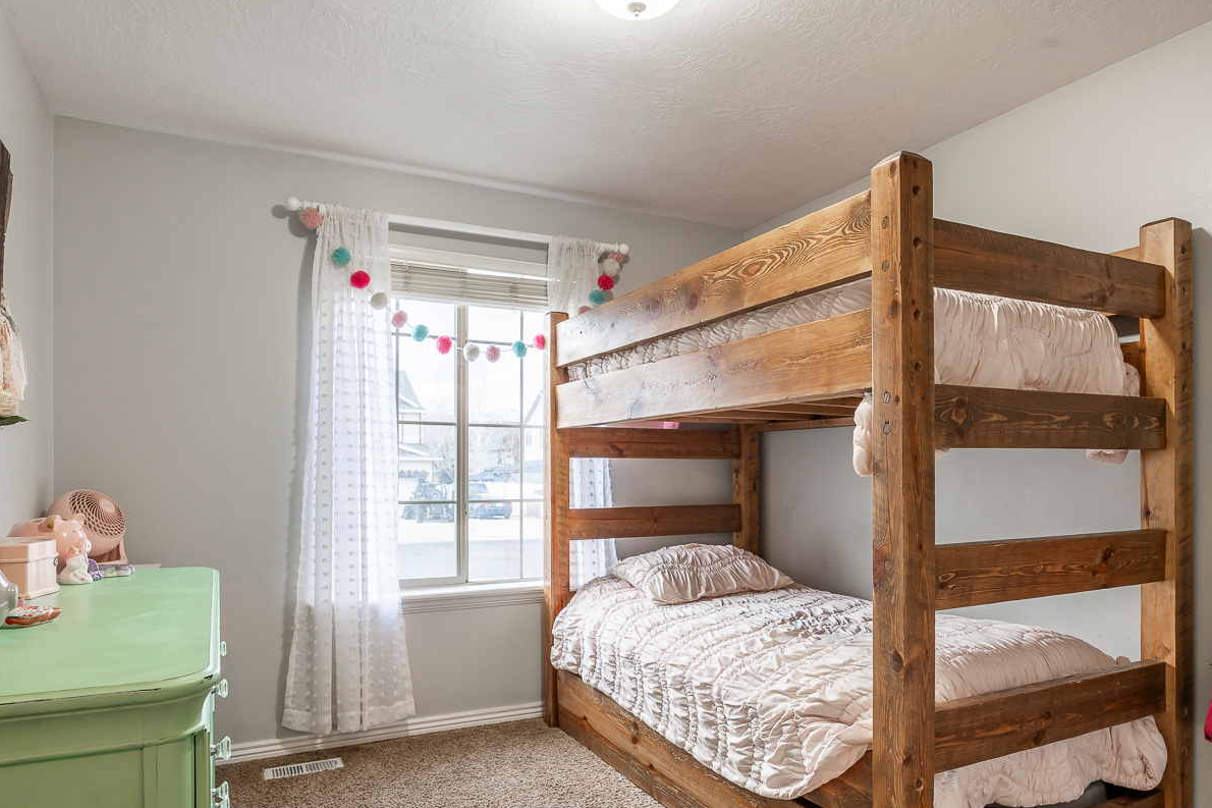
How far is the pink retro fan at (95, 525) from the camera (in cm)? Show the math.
Edge pixels: (59, 495), (126, 561)
Actual size ≈ 29.9 cm
Size in the image = sqrt((126 - 59)^2 + (561 - 495)^2) = 94 px
Focal length ≈ 770 px
Depth = focal length * actual size / size in the image = 770 * 29.9 / 94 = 244.9 cm
